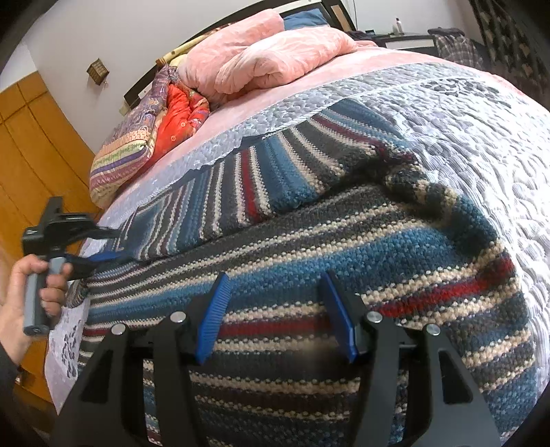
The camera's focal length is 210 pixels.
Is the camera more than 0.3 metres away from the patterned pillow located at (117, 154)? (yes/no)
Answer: Yes.
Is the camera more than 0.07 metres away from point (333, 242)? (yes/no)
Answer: Yes.
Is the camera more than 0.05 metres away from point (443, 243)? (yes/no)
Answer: Yes.
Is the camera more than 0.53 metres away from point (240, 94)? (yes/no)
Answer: Yes.
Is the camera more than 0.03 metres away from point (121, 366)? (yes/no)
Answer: Yes.
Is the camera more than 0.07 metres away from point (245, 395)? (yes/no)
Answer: Yes.
